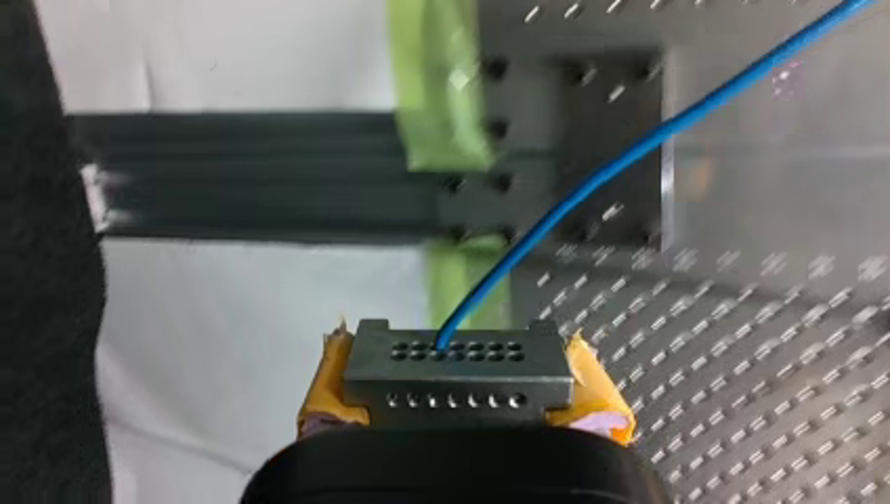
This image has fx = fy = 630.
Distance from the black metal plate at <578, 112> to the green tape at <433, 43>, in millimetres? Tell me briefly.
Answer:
About 86 millimeters, straight-line.
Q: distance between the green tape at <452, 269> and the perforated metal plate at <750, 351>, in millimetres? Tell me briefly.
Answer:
Around 163 millimeters, point to point.
